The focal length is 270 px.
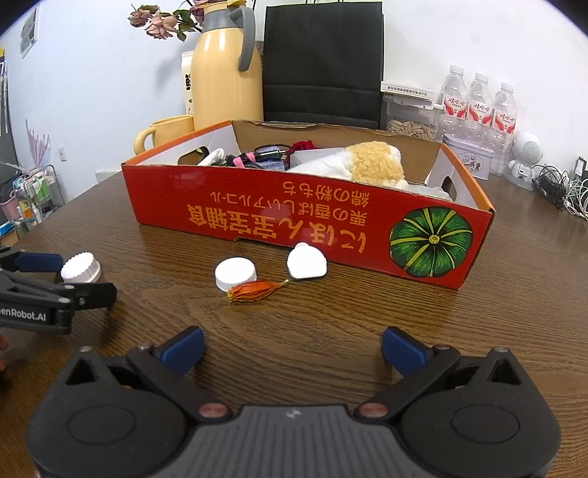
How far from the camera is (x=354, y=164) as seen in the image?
195 mm

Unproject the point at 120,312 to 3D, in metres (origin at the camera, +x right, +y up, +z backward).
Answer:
(-0.128, -0.035, -0.168)

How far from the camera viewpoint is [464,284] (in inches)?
7.67

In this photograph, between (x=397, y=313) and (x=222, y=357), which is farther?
(x=397, y=313)

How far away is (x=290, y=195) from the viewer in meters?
0.185

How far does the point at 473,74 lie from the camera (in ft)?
1.312

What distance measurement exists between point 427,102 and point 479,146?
139mm

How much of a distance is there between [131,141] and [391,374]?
3.653 feet

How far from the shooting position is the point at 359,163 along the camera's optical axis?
0.635 feet

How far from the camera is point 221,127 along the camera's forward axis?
36.6cm

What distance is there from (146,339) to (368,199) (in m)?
0.170

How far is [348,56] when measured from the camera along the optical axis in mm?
407

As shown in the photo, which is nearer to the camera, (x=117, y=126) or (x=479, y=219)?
(x=479, y=219)

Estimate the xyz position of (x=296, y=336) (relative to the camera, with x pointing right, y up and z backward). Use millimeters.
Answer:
(1, -43, -160)

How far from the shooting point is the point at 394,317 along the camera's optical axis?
0.557 ft

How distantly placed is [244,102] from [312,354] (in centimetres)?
44.9

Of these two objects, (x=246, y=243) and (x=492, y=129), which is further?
(x=492, y=129)
